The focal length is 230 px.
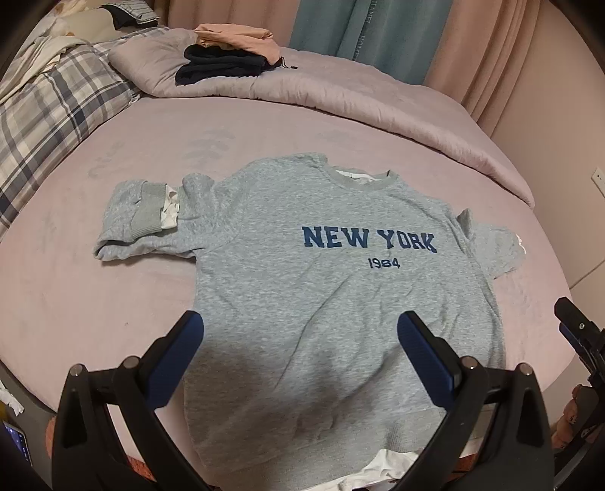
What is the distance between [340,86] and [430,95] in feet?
2.529

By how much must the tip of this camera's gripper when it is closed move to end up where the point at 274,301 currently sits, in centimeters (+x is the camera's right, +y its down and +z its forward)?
(-2.9, 2.1, 10.3)

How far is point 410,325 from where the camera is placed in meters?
0.093

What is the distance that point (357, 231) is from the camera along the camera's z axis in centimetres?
32.2

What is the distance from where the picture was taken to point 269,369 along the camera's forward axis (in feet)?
0.621

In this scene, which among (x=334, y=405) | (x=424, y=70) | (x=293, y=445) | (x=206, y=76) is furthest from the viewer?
(x=424, y=70)

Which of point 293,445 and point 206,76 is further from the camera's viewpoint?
point 206,76

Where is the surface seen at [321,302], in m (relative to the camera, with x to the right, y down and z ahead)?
(0.020, 0.059, 0.245)

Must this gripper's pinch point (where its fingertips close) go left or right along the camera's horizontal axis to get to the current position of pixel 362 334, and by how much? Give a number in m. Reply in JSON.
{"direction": "right", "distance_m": 0.063}

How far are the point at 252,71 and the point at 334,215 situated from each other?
1.735 ft

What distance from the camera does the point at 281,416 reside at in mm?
159

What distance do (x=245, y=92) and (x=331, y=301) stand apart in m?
0.611

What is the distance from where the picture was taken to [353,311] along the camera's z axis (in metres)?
0.244

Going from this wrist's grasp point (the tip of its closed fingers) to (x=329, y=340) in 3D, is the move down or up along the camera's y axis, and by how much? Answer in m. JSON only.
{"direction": "down", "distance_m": 0.058}

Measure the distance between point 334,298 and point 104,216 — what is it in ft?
1.043

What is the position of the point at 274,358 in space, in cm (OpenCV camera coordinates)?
(-2.7, 10.3, 19.7)

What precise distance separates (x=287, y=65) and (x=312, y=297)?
838 millimetres

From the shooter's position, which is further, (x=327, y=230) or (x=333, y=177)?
(x=333, y=177)

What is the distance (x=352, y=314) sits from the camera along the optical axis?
0.242 metres

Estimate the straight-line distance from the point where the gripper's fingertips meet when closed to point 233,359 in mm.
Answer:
109

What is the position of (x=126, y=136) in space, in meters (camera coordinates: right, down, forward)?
(-0.410, -0.259, 0.377)

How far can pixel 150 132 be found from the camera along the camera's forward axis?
39.5cm

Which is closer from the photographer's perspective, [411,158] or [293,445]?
[293,445]

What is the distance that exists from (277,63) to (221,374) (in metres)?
0.802

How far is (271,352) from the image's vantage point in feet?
0.660

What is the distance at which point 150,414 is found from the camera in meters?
0.041

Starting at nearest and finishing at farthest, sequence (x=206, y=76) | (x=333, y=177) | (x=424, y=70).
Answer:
1. (x=333, y=177)
2. (x=206, y=76)
3. (x=424, y=70)
